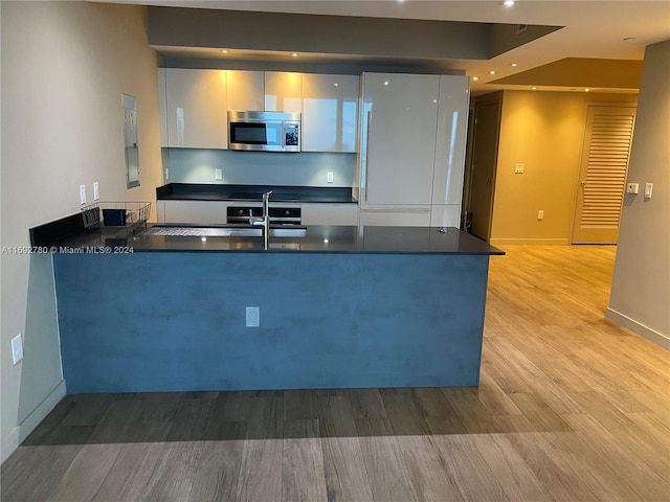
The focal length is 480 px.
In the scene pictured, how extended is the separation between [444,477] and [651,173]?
3.00 meters

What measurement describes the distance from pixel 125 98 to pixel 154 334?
189 centimetres

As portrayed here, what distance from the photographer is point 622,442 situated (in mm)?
2430

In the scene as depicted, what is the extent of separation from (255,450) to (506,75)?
4.79m

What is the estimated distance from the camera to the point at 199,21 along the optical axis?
426 centimetres

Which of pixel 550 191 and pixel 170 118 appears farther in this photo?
pixel 550 191

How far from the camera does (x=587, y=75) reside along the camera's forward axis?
6.23 m

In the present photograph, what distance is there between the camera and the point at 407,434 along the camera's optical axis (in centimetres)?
245

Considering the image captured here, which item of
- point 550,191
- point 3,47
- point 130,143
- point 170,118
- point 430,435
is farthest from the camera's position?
point 550,191

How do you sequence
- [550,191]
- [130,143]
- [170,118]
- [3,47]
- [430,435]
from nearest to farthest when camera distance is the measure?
[3,47], [430,435], [130,143], [170,118], [550,191]

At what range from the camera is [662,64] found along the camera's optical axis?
362 centimetres

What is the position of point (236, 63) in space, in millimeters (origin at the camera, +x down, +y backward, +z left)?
(-1847, -4762, 973)

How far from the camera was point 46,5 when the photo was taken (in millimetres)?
2402

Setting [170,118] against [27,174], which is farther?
[170,118]

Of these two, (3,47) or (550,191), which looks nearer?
(3,47)

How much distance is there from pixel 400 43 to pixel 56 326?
3.61 metres

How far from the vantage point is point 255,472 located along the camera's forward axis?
213cm

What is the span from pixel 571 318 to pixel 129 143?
3941mm

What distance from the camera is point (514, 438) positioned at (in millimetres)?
2434

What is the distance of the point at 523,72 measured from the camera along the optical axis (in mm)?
6035

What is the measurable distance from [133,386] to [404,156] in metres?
3.13

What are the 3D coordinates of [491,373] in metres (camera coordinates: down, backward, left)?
(0.80, -3.14, -1.01)

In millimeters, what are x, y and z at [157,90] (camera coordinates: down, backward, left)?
(-1495, -4508, 1651)
